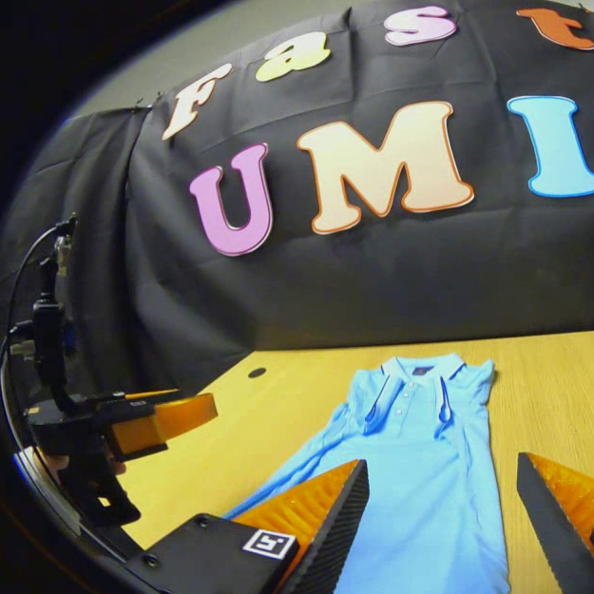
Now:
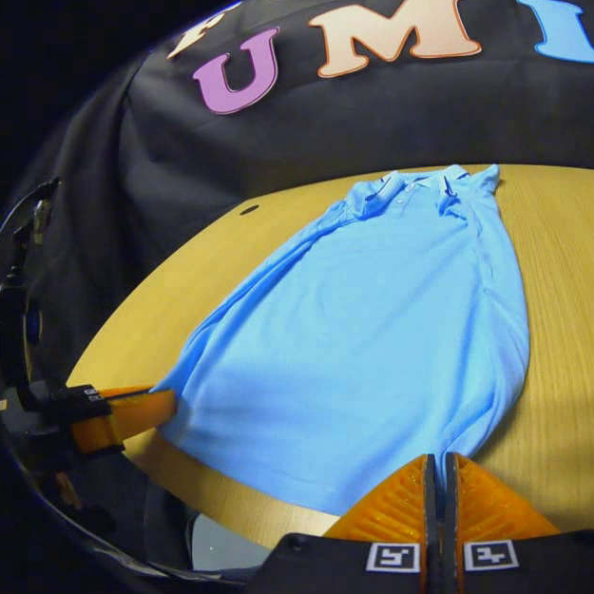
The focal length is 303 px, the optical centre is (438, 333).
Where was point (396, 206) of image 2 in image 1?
[395, 420]
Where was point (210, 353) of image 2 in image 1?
hidden
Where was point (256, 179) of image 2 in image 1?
[263, 336]
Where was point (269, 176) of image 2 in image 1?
[275, 335]
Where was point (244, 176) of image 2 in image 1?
[251, 331]
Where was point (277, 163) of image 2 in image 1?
[282, 324]
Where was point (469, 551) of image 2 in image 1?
on the gripper
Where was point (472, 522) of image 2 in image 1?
on the gripper
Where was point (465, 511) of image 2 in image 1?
on the gripper
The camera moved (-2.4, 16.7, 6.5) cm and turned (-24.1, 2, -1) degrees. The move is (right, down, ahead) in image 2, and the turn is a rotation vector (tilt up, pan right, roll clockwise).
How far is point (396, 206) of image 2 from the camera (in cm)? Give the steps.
In image 1: (395, 420)
Lens distortion: too large to triangulate
Estimated depth: about 42.4 cm
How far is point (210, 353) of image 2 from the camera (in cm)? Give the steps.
In image 1: hidden, so can't triangulate
Estimated depth: about 22.9 cm
